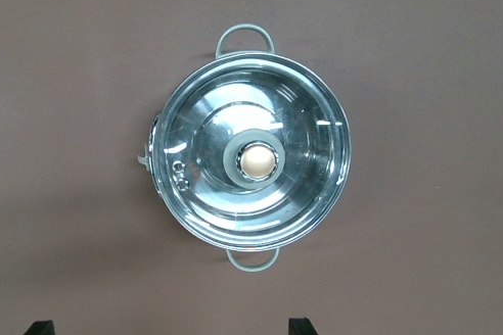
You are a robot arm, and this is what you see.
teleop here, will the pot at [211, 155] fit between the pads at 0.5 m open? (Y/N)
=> Y
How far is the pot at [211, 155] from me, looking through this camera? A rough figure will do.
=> The pot at [211, 155] sits about 0.54 m away.
